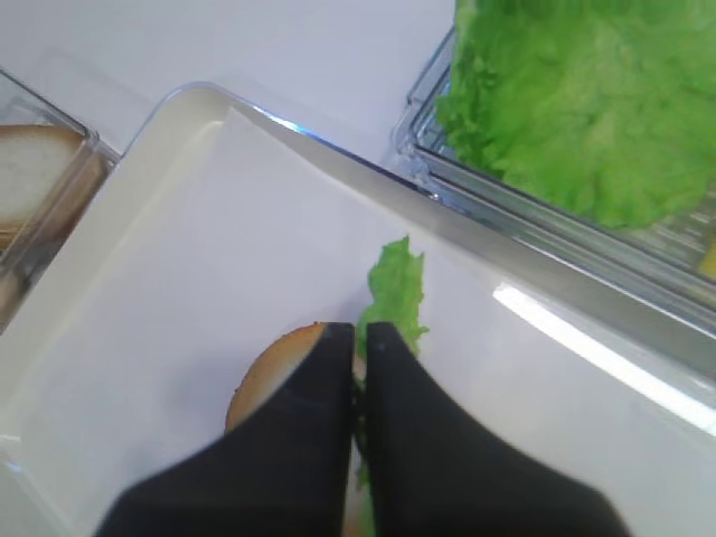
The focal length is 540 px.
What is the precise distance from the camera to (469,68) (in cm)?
19.5

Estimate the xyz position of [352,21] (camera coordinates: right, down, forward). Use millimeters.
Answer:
(-5, -135, 322)

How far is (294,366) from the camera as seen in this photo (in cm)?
24.5

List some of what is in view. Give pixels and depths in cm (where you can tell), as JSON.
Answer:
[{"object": "bun", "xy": [270, 382]}, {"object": "leaf", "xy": [392, 293], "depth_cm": 16.4}]

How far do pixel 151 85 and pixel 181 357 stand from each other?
0.609 ft

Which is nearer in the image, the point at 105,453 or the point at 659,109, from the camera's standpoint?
the point at 659,109

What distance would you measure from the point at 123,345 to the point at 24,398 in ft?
0.237

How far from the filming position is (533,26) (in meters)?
0.213

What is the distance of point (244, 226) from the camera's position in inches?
11.94

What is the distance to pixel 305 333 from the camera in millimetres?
250

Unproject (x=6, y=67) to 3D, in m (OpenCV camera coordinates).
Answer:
(-0.274, -0.142, 0.424)

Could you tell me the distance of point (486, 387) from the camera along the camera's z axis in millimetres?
237

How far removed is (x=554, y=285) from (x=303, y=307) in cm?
12.0

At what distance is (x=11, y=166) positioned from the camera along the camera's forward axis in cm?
32.8

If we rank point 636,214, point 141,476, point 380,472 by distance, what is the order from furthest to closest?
point 141,476 > point 636,214 > point 380,472

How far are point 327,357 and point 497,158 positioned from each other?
14.0 cm

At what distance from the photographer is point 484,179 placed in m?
0.193

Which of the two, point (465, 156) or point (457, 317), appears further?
point (457, 317)
